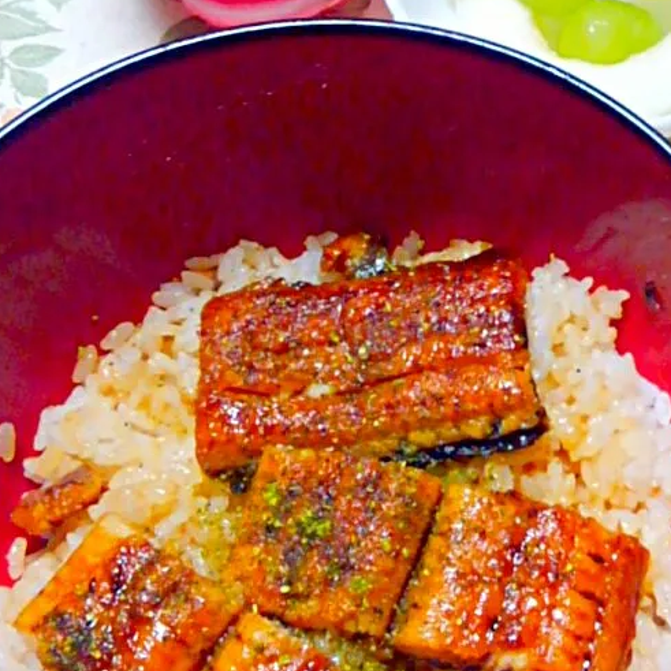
- how long the grilled eel fillet @ (369, 366) in real life
Use a full sentence.
- In real life, the grilled eel fillet @ (369, 366) is about 7.4cm long.
